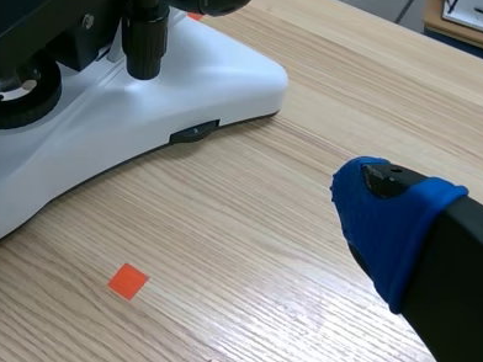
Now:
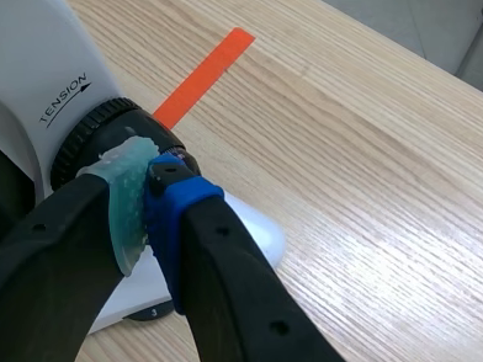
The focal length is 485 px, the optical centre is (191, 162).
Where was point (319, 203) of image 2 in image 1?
[299, 80]
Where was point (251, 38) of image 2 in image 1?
out of view
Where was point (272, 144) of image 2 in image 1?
[256, 48]
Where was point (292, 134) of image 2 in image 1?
[269, 43]
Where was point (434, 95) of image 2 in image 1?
[361, 23]
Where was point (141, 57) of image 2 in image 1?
out of view
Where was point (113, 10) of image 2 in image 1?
out of view
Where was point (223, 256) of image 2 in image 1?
on the gripper
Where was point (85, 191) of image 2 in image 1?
on the gripper
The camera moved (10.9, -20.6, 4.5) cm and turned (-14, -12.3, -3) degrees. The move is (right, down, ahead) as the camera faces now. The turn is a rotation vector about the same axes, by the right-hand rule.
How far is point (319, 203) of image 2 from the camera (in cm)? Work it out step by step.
Match in image 1: (299, 80)
Lens distortion: small
Corrected for the turn = (299, 80) rotated by (14, 12.3, 3) degrees = (438, -53)
Shift in y = -53 − 203 = -256 px
Pixels from centre = -53 − 162 = -215 px
Depth = (focal length × move down − pixels from centre × move ahead) ÷ shift = (485 × (-20.6) − (-215) × 4.5) ÷ (-256) = (-9991 − (-967.5)) ÷ (-256) = -9023.5 ÷ (-256) = 35.2 cm
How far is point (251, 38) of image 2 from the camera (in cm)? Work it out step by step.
Match in image 1: out of view, so can't triangulate
Depth ≈ 41.4 cm
